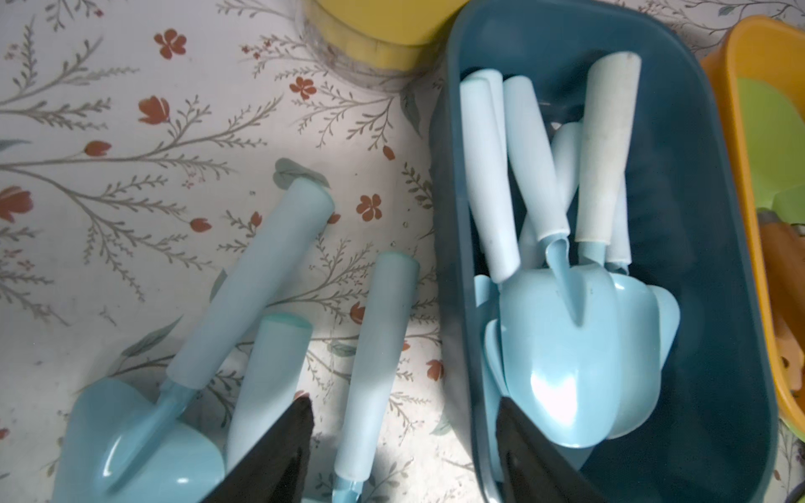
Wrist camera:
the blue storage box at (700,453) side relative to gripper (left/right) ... right
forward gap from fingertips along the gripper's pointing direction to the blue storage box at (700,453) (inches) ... 1.0
